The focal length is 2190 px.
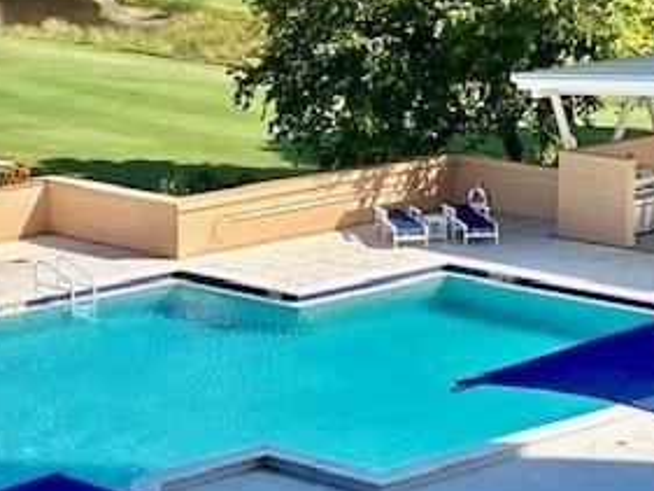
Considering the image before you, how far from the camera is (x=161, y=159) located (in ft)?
124

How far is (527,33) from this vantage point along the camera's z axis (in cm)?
3185

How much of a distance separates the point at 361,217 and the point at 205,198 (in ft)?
9.87

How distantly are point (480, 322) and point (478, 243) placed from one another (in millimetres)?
3530

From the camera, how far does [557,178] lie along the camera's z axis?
3147cm

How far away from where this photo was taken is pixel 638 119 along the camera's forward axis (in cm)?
4672

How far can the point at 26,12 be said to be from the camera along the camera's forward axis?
69.0 m

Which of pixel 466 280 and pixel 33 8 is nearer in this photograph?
pixel 466 280

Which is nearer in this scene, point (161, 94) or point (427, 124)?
point (427, 124)

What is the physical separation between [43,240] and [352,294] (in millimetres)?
4971

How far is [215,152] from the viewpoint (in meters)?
38.8

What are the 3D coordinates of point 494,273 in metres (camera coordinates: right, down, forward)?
(2.18, 0.36, 28.70)

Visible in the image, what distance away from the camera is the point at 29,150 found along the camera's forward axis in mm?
37394

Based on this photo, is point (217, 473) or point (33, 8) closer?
point (217, 473)

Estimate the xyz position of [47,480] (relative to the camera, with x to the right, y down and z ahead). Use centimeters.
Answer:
(-171, 144, 1338)

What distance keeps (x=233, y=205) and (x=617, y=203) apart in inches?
208

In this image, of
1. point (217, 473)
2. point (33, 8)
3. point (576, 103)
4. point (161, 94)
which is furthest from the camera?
point (33, 8)

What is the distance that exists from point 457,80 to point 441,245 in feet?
12.1

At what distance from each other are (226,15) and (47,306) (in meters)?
36.8

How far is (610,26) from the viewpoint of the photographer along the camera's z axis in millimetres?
32084

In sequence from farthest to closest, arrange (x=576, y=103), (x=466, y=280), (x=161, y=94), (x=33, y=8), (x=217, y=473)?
(x=33, y=8)
(x=161, y=94)
(x=576, y=103)
(x=466, y=280)
(x=217, y=473)

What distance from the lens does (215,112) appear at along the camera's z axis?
4328 centimetres

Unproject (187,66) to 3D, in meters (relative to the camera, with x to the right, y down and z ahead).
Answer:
(-3.30, -4.24, 51.83)
